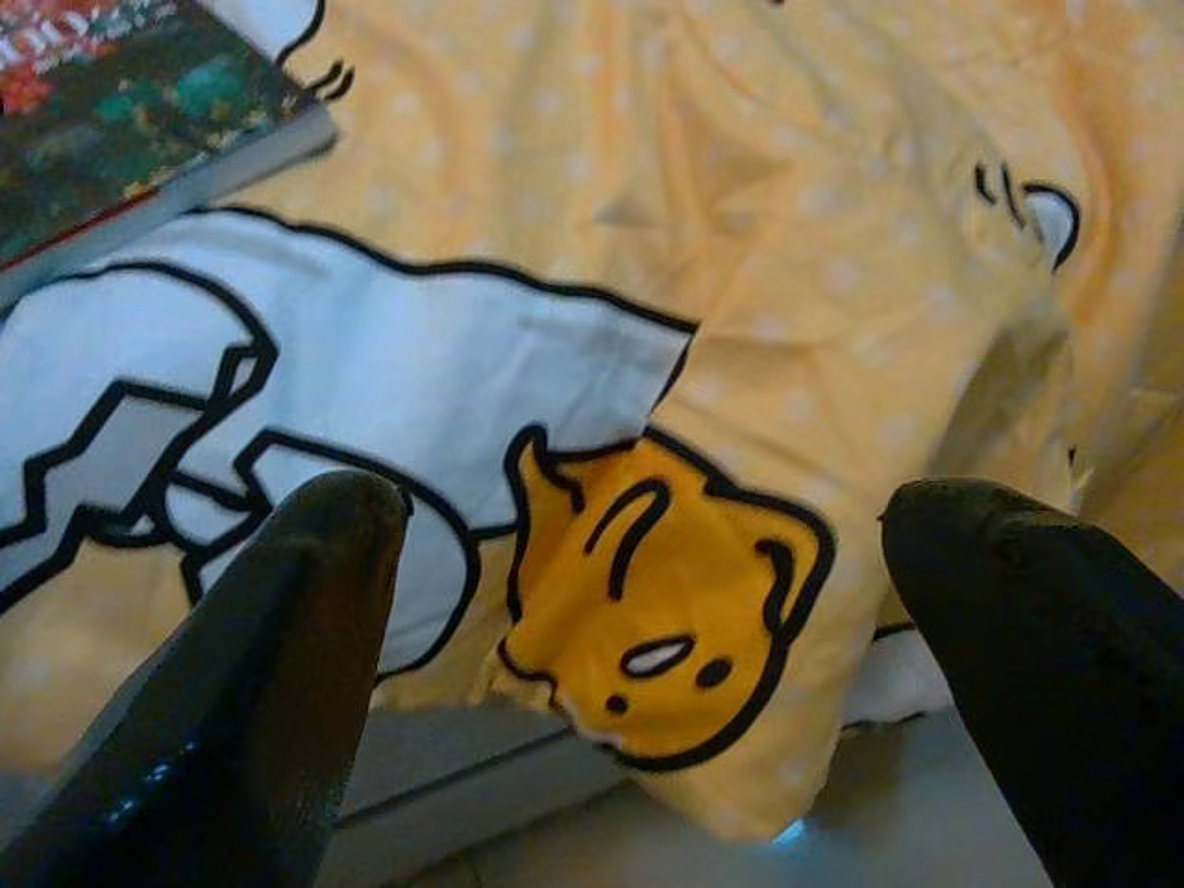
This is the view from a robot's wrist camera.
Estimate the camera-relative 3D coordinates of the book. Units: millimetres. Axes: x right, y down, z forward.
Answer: (-166, -122, 280)
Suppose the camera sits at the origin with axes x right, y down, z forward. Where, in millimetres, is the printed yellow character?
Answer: (24, 47, 249)
